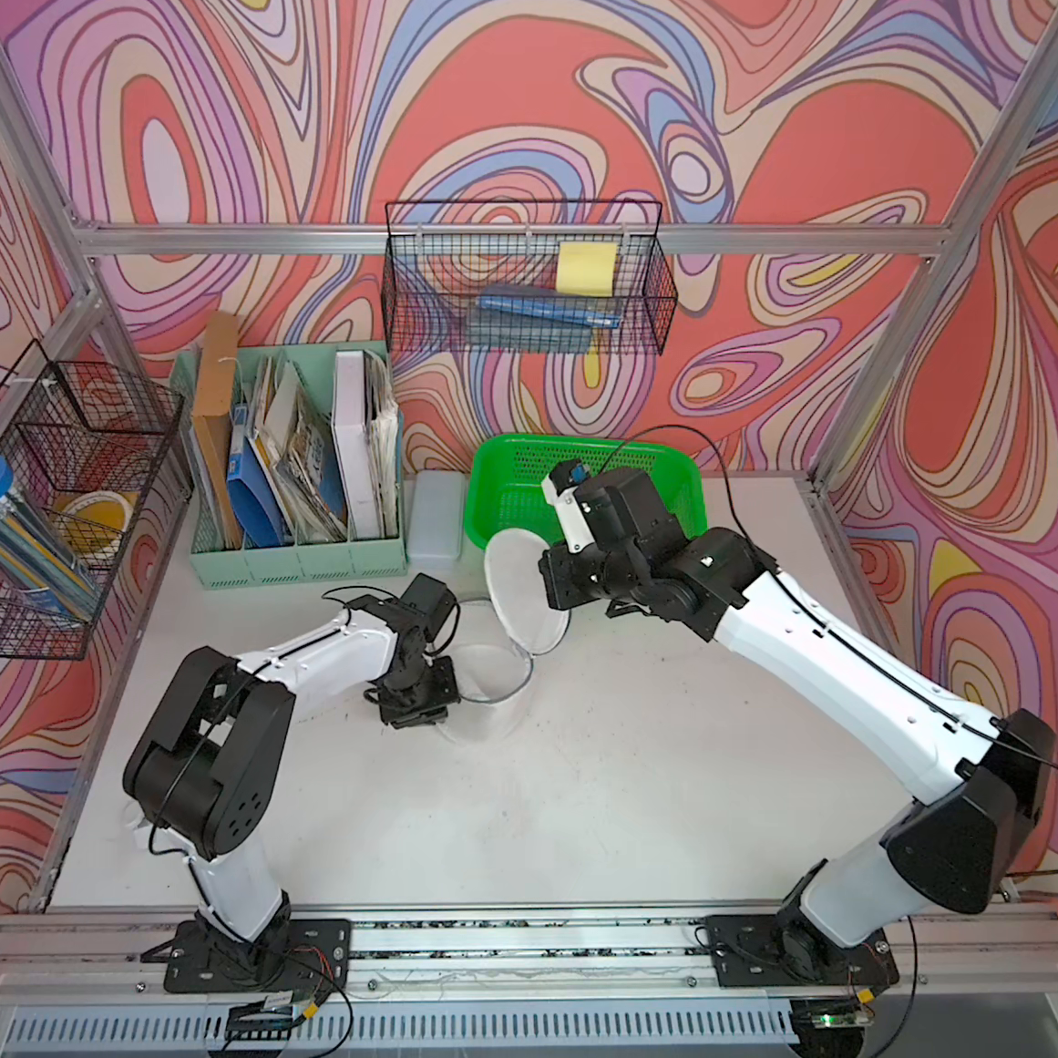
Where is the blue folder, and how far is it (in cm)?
(261, 517), 97.3 cm
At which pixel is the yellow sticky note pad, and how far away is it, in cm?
(581, 270), 90.6 cm
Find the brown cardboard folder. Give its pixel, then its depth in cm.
(215, 353), 90.8 cm
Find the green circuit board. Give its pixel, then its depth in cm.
(271, 1019), 72.7 cm
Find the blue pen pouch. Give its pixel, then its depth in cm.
(557, 311), 90.4 cm
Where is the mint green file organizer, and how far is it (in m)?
(319, 457), 1.045 m
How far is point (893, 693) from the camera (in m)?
0.456
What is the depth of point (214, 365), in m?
0.901
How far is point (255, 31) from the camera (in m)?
0.754
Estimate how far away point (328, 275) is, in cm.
97.2
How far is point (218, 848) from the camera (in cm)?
47.1
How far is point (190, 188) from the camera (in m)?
0.876
